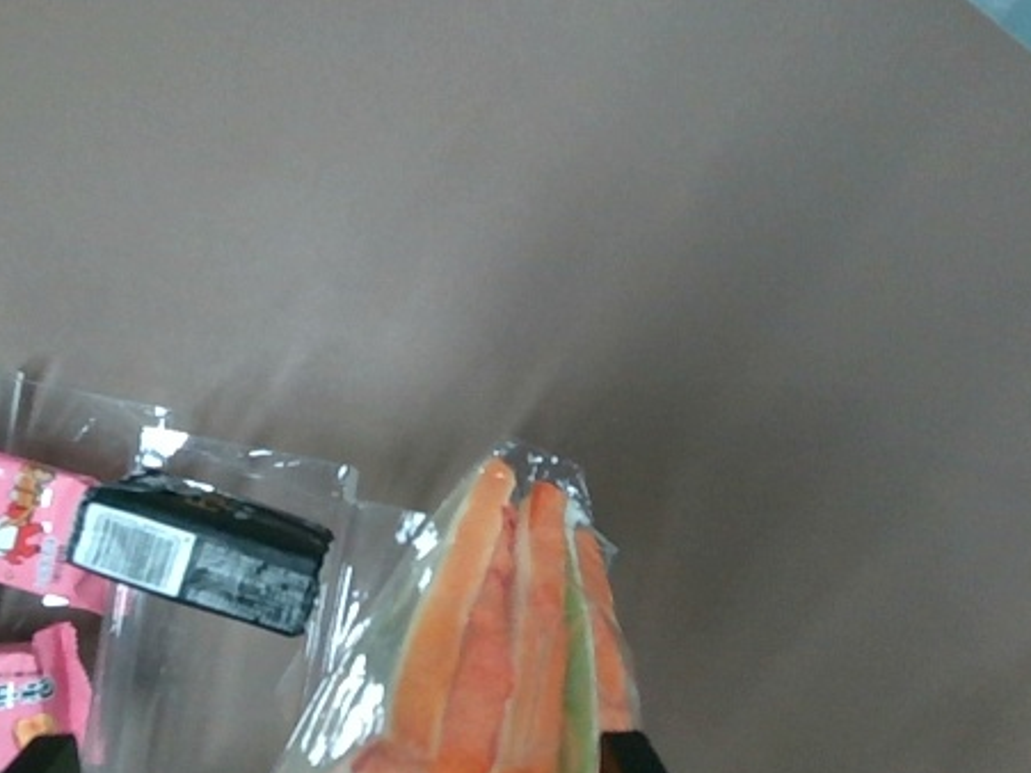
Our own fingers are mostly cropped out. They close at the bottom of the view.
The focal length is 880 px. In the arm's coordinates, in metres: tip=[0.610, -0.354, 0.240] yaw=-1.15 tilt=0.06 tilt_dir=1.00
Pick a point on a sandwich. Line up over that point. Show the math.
Sandwich: at (460, 737)
Spot straight below the gripper: (361, 684)
Error right in the picture ≈ 0.020 m
Error up in the picture ≈ -0.001 m
Picture right, in the arm's axes = (cos(yaw), sin(yaw)) = (cos(-1.15), sin(-1.15)) = (0.408, -0.913)
Picture up, in the arm's axes = (-sin(yaw), cos(yaw)) = (0.913, 0.408)
Move = error right * picture right + error up * picture up = 0.020 * (0.408, -0.913) + (-0.001) * (0.913, 0.408) = (0.007, -0.019) m
New position = tip + move = (0.610, -0.354) + (0.007, -0.019) = (0.617, -0.373) m
Distance to move = sqrt(0.007^2 + (-0.019)^2) = 0.02025 m
Lined up before the move (within 0.02 m)? 0.02025 >= 0.02, so no
